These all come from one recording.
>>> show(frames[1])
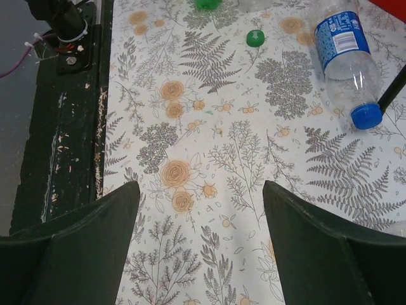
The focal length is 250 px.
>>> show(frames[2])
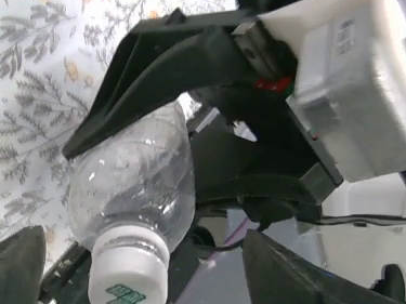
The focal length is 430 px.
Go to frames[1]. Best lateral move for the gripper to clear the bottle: left.
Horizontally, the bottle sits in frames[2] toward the left.
